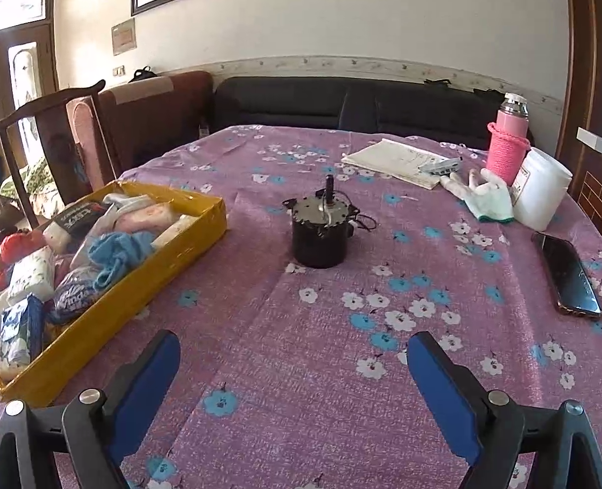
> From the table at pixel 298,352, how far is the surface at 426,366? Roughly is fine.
It comes to 15 centimeters.
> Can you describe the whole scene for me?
A table covered with a purple floral cloth holds a black cylindrical device in the middle, with a yellow box full of assorted items on the left. Papers, a glove, a pink bottle, a white container and a phone sit toward the right. Behind the table are dark seating and a pale wall, and two blue-padded gripper fingers reach in from the bottom.
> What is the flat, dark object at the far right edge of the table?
A smartphone.
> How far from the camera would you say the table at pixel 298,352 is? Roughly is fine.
Roughly 22 centimeters from the viewpoint.
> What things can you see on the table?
A yellow box of assorted items, a black motor-like device, papers, a glove, a pink bottle, a white container and a phone.
